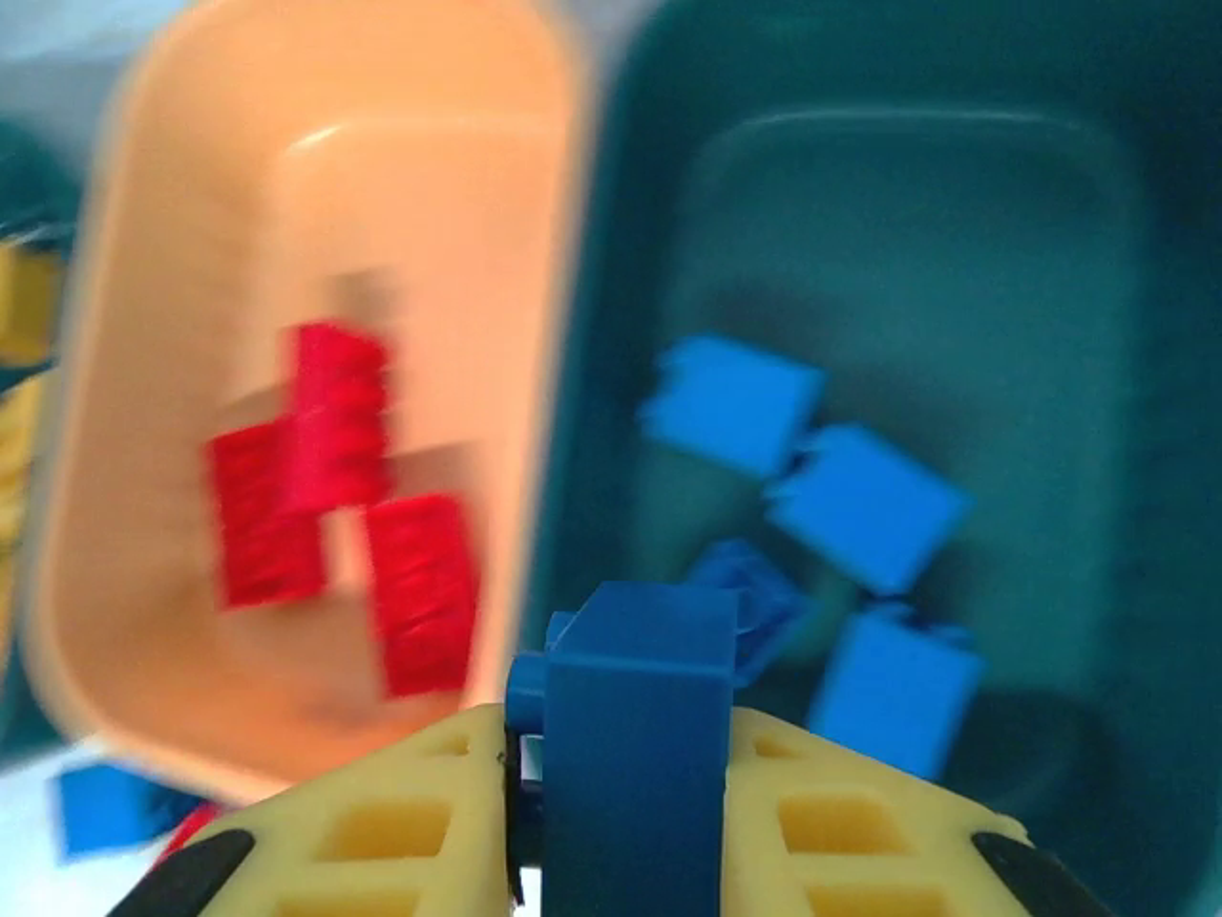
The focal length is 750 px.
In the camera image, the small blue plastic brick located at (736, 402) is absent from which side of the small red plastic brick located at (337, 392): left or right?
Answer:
left
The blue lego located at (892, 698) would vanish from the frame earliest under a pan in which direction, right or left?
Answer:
left
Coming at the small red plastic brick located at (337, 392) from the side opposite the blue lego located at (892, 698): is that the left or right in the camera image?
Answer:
left
